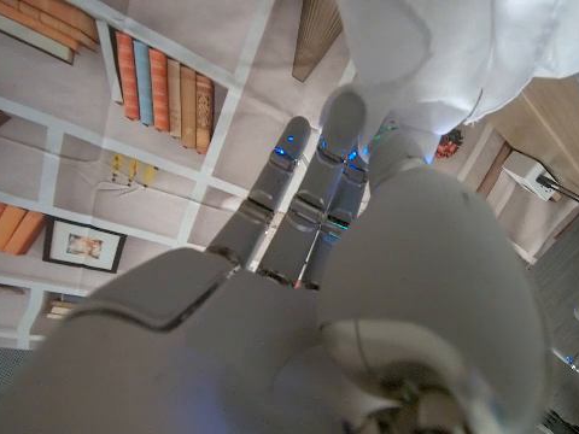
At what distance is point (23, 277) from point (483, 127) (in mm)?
924

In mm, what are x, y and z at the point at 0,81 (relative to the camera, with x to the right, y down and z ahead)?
(-357, -156, 379)

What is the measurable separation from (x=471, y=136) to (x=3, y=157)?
80.2 centimetres

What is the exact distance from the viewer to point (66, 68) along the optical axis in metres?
0.380

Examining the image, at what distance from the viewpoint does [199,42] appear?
38.3cm

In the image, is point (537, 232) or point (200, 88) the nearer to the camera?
point (200, 88)

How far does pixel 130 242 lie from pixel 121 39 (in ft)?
0.982

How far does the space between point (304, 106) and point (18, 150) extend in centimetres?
41.1

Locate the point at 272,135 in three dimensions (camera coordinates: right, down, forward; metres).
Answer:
(-0.027, -0.126, 0.456)

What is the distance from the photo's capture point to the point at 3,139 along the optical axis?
41.1 cm

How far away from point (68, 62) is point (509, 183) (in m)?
0.916

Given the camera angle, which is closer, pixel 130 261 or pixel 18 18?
pixel 18 18

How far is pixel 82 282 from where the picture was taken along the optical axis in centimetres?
54.3

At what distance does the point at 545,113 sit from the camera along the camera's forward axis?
34.9cm

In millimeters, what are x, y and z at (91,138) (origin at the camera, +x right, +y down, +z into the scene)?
(-284, -105, 424)

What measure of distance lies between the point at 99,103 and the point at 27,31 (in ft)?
0.289

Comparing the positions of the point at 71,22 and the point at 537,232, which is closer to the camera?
the point at 71,22

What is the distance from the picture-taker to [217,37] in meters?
0.384

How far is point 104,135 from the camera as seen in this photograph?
424 millimetres

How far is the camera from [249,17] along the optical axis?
37.7cm

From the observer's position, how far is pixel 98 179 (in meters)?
0.452

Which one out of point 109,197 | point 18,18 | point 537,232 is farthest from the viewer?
point 537,232

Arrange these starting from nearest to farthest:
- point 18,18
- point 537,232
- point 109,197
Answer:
point 18,18 < point 109,197 < point 537,232
